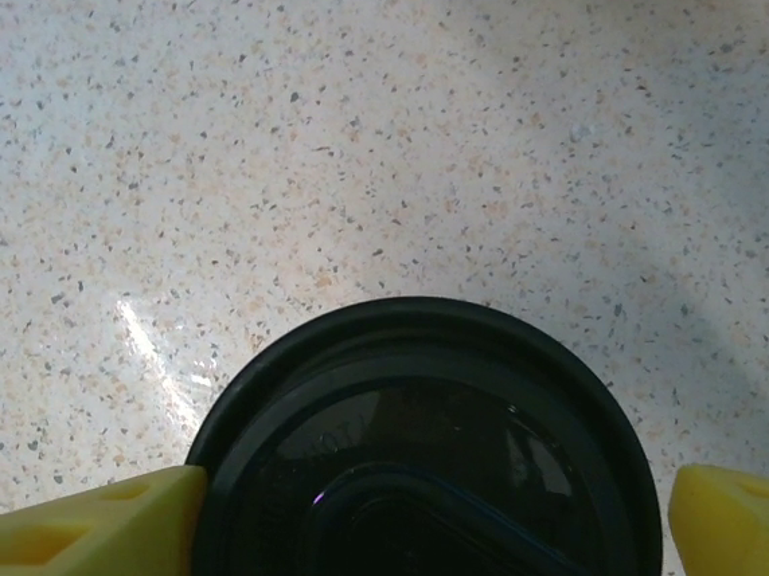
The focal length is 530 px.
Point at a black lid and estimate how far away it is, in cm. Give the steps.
Location: (417, 455)
Endpoints: (188, 455), (643, 455)
Size in the image = 643 - 188 = 455 px
True size: about 8.0 cm
Depth = focal length * true size / size in the image = 530 * 8.0 / 455 = 9.3 cm
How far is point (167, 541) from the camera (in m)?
0.077
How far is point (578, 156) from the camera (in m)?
0.211
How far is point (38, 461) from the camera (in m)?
0.203
